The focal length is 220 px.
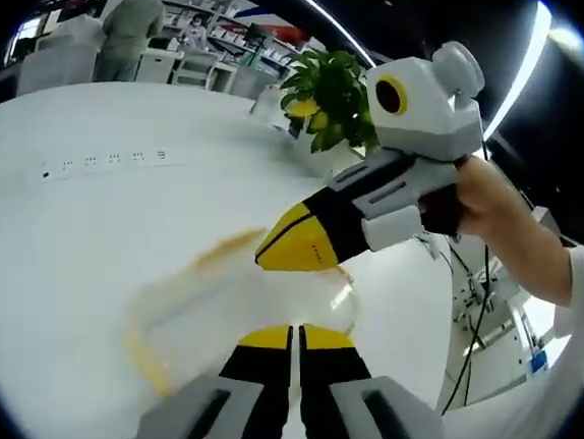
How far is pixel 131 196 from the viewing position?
8.52 inches

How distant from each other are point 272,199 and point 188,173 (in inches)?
5.83

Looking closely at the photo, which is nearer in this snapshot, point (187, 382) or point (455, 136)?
point (455, 136)

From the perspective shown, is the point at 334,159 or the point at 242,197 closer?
the point at 242,197

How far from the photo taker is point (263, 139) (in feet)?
1.922

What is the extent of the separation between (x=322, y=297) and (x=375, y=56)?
6.494 metres

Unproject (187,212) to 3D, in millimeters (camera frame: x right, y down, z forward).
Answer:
(-132, -10, 252)

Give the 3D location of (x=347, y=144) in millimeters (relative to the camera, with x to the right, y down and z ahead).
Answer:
(131, -180, 482)

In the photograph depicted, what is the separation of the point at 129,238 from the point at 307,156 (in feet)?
1.490

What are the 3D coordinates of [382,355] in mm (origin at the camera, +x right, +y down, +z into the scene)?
(119, 181, 227)

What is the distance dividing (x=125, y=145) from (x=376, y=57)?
6428 mm

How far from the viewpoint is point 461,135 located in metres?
0.080

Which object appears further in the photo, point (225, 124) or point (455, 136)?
point (225, 124)

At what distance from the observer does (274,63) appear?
4777mm

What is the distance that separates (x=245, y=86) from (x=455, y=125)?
9.507 feet

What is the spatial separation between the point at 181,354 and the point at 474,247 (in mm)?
4446

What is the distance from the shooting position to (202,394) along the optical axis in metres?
0.044

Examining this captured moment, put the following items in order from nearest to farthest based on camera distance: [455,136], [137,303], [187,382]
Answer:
[455,136]
[187,382]
[137,303]

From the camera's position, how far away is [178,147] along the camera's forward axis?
346 mm

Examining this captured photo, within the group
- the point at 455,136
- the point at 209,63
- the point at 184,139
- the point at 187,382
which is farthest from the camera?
the point at 209,63

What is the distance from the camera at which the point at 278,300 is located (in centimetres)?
22.7

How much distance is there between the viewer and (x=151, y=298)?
15.3cm

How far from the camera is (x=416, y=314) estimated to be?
333 millimetres
